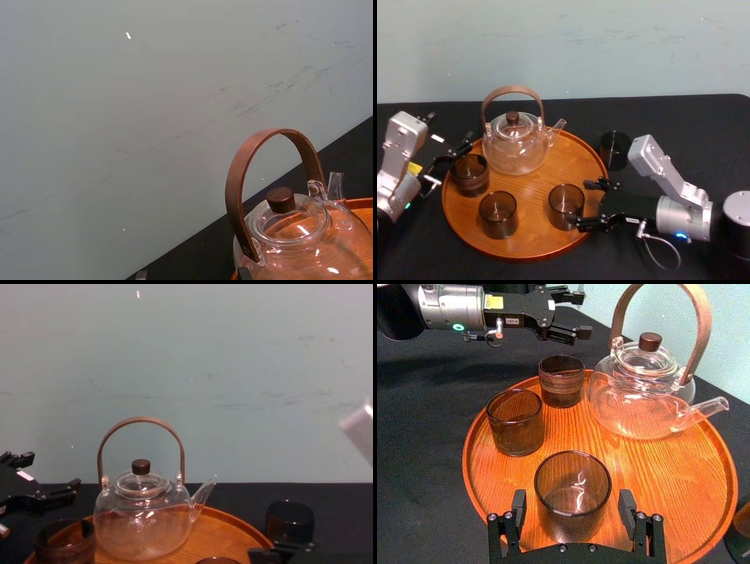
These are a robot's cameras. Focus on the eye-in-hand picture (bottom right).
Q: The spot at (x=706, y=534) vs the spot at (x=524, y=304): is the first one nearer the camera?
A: Yes
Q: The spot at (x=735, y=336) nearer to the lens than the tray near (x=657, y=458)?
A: No
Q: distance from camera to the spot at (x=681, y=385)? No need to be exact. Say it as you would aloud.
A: Twenty-six centimetres
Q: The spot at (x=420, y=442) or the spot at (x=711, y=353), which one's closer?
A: The spot at (x=420, y=442)
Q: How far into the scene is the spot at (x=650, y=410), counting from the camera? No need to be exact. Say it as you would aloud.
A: Twenty-eight centimetres
